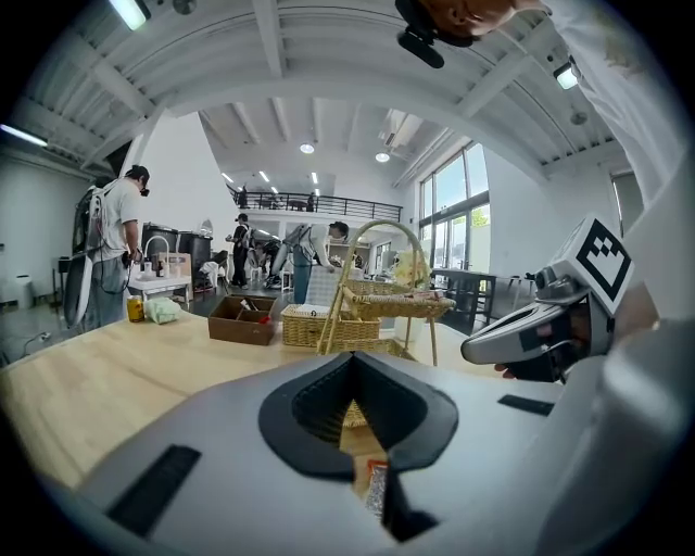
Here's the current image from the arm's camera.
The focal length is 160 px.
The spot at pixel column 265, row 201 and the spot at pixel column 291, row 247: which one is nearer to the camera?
the spot at pixel column 291, row 247
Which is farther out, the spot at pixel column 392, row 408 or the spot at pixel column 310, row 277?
the spot at pixel column 310, row 277
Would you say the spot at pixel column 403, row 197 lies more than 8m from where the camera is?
no
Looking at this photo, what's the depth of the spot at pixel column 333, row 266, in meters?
1.96m
